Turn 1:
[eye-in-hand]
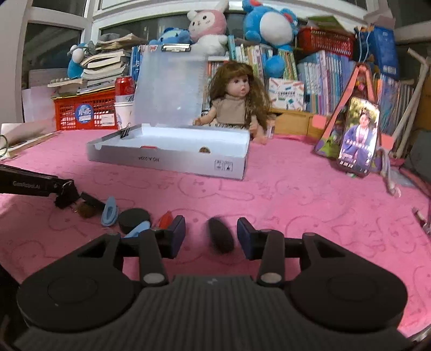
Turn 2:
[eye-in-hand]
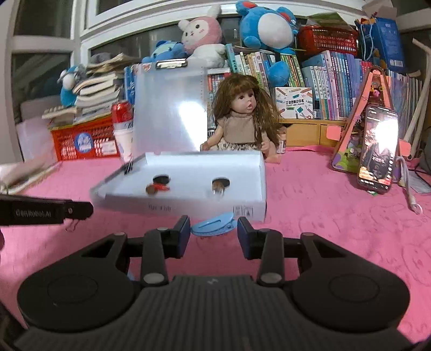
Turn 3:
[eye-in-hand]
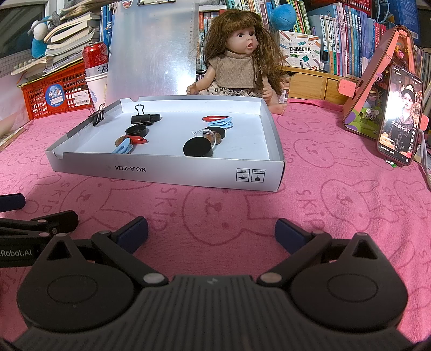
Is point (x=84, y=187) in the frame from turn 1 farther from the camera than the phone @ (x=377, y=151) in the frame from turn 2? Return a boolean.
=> false
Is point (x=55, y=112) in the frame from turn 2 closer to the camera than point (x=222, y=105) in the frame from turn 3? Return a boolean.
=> false
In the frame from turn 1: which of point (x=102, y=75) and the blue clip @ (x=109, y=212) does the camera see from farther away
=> point (x=102, y=75)
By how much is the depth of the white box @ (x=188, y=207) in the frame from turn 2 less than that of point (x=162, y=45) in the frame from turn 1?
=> 291 millimetres
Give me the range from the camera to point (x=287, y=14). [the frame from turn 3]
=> 359 millimetres
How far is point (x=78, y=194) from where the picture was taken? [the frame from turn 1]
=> 217 millimetres
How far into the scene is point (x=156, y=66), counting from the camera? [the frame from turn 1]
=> 586 millimetres
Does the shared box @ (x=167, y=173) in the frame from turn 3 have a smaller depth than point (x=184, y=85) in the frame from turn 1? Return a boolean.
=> true
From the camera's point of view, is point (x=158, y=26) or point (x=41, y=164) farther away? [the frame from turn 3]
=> point (x=158, y=26)
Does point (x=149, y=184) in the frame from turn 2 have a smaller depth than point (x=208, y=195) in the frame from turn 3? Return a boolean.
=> false
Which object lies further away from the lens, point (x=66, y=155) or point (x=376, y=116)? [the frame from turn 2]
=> point (x=66, y=155)
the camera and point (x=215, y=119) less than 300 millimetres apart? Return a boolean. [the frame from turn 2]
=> false
